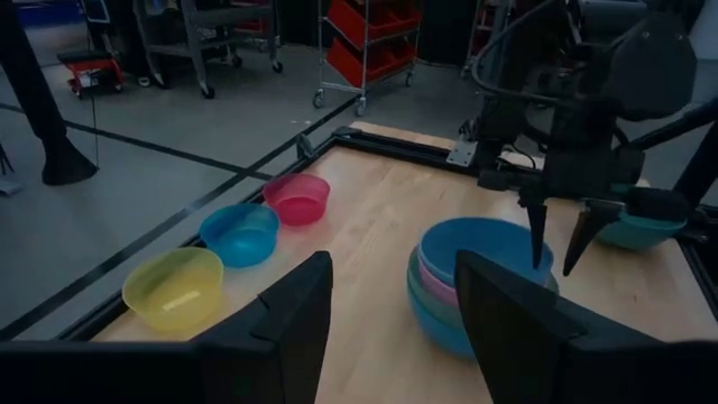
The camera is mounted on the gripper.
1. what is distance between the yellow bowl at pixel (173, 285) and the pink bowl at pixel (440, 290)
About 35.9 centimeters.
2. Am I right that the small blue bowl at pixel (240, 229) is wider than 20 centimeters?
No.
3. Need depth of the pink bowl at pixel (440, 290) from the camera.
About 38.2 centimeters.
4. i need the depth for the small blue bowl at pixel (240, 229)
About 59.9 centimeters.
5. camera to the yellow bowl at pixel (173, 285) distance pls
About 49.4 centimeters.
